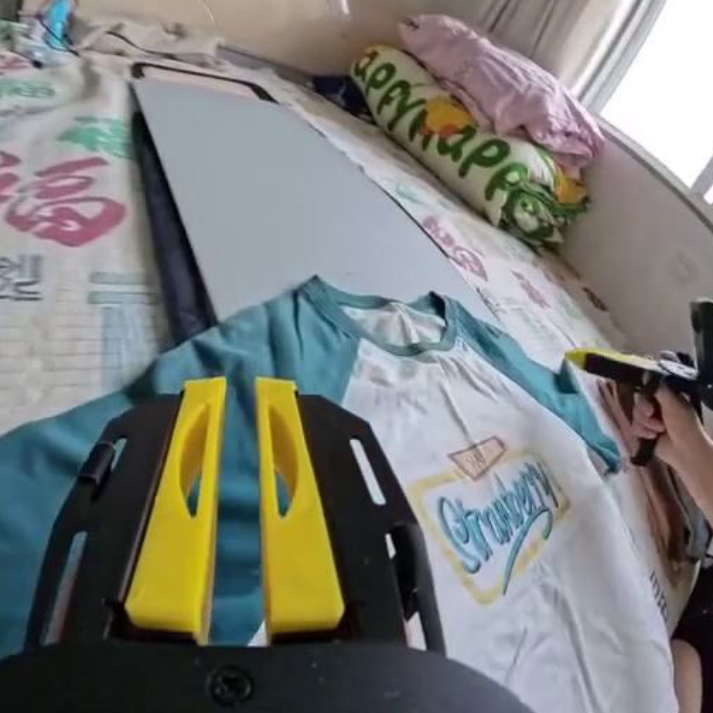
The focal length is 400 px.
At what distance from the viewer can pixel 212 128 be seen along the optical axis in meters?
1.551

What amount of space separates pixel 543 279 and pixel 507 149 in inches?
39.11

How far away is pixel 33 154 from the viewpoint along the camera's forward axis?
89.4 cm

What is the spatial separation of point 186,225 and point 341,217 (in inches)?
25.16

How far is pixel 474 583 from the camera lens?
2.212 feet

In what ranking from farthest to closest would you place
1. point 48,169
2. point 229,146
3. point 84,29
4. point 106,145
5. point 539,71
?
1. point 539,71
2. point 84,29
3. point 229,146
4. point 106,145
5. point 48,169

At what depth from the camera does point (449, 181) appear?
3141mm

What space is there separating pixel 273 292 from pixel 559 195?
3281 millimetres

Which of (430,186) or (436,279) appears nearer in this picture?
(436,279)

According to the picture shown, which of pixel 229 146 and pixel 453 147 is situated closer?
pixel 229 146

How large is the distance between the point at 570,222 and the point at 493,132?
1.403 meters

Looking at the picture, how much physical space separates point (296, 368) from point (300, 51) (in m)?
4.532

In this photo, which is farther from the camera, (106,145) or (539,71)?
(539,71)

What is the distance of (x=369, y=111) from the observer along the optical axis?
379.7 centimetres

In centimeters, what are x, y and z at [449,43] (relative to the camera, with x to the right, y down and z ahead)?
(103.9, -279.0, 305.2)

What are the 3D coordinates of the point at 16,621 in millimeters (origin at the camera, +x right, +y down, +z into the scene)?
(-376, 321, 285)

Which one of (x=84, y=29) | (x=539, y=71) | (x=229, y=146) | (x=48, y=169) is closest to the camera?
(x=48, y=169)

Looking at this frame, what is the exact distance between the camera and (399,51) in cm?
353.4

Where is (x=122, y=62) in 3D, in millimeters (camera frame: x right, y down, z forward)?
(-1456, -2117, 2029)

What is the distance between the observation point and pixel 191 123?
1.485 metres

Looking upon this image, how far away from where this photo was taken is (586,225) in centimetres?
362.5

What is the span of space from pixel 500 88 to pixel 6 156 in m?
3.289

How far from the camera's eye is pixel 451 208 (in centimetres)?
273.5
